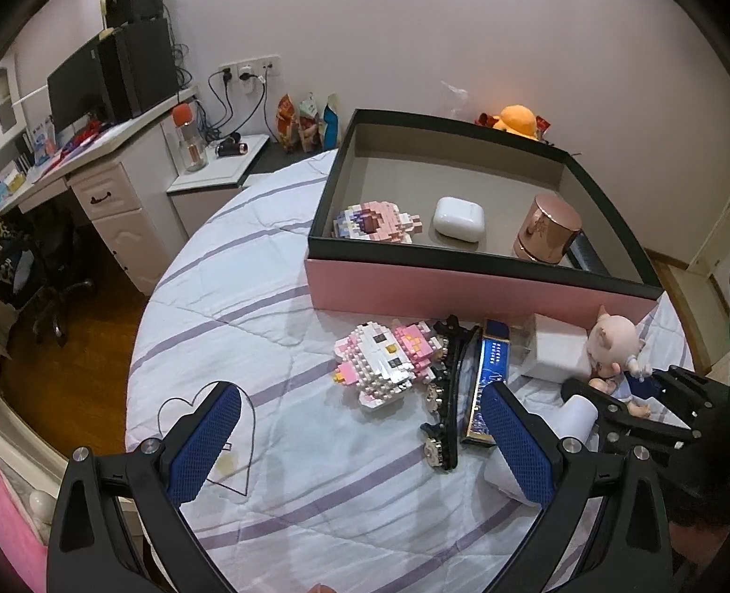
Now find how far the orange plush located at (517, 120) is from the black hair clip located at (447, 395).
about 41.8 inches
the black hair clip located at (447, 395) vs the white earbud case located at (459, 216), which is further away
the white earbud case
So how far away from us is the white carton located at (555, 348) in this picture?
about 6.1 inches
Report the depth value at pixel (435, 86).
about 34.0 inches
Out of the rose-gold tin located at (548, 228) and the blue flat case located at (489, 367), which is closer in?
the blue flat case
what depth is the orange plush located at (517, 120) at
about 30.9 inches
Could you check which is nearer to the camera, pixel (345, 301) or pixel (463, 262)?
pixel (463, 262)
